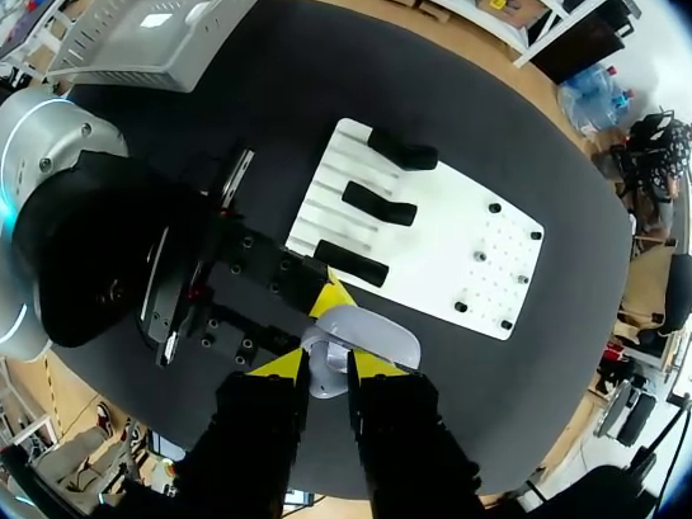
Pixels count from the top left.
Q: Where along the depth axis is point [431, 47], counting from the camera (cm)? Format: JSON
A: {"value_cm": 26.3}
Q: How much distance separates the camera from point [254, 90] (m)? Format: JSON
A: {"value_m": 0.248}
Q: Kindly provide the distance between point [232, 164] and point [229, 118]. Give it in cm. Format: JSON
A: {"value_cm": 19.0}
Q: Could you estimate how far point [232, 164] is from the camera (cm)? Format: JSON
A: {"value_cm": 11.3}
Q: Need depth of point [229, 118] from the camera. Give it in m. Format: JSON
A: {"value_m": 0.248}
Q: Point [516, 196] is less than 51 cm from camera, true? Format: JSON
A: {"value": true}
